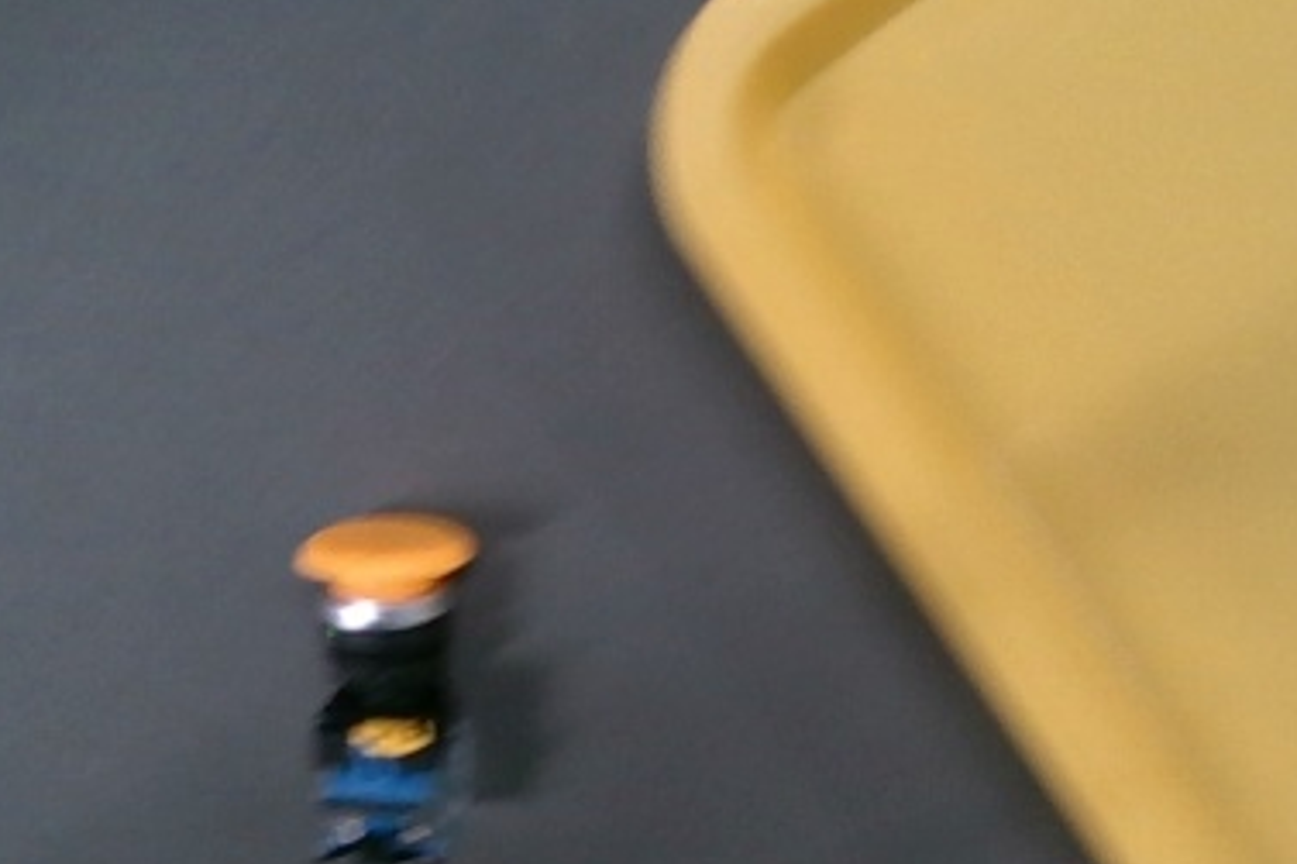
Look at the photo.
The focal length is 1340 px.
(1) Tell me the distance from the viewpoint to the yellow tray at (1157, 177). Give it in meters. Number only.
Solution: 0.280
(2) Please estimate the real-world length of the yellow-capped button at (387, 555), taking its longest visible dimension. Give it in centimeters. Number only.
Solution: 3.9
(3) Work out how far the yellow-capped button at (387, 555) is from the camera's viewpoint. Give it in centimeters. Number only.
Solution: 29.6
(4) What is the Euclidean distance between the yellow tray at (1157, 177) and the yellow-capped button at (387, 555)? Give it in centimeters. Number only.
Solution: 18.4
